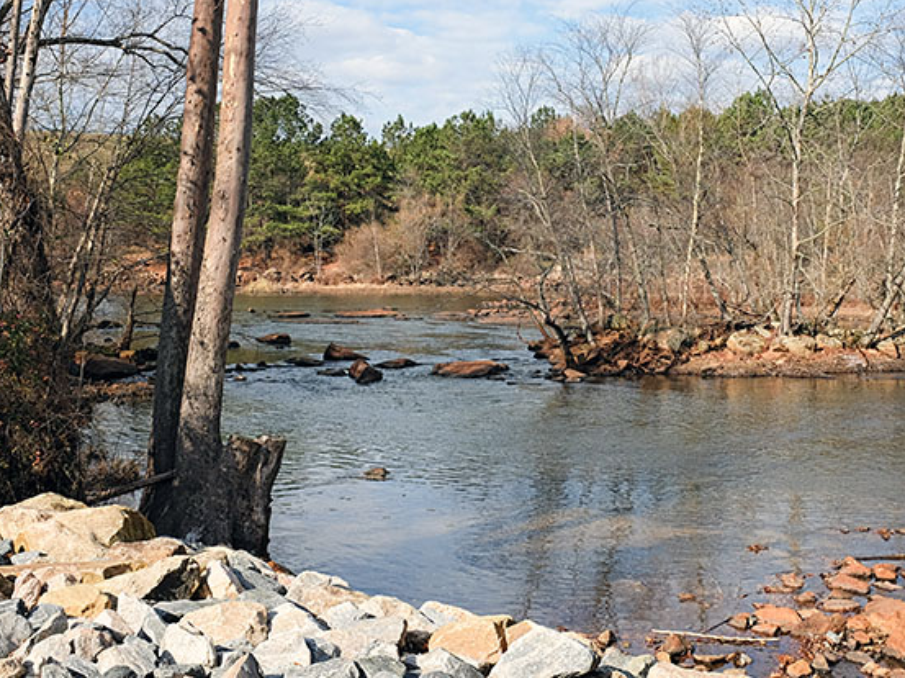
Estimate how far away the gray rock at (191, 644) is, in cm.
452.0
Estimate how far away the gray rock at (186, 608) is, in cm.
516.8
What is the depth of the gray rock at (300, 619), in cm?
511.7
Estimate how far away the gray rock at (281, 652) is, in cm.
456.6
